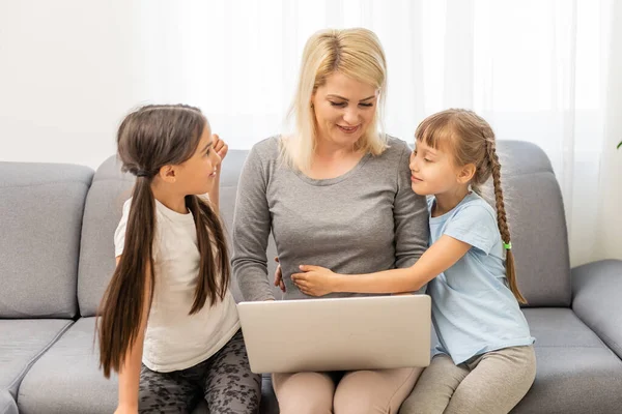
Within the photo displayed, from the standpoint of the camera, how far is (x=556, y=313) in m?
2.25

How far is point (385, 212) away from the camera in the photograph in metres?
1.82

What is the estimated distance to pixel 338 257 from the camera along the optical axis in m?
1.82

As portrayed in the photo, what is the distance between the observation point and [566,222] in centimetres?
258

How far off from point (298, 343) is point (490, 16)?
1426 millimetres

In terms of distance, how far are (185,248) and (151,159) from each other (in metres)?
0.22

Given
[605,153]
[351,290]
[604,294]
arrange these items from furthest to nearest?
[605,153] → [604,294] → [351,290]

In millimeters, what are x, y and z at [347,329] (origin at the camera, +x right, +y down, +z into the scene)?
(72, 241, 1540)

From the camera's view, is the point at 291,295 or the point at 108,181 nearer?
the point at 291,295

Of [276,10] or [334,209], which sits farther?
[276,10]

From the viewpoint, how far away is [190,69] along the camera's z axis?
8.44 ft

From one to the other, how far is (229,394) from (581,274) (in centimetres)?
126

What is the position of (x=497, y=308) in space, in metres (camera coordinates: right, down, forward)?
(0.42, 0.23, 1.76)

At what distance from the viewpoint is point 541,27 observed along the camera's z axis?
251 cm

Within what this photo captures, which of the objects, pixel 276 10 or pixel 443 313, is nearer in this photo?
pixel 443 313

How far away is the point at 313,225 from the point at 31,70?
1.34 meters

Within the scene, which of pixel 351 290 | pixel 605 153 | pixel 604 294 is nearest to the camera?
pixel 351 290

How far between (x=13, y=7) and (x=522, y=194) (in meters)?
1.75

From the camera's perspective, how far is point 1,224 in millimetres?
2342

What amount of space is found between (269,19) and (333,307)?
1.33 meters

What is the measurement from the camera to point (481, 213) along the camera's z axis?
5.75 feet

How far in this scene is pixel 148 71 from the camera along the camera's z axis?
8.48 ft

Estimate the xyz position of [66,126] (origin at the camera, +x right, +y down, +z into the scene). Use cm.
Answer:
(-83, -27, 266)
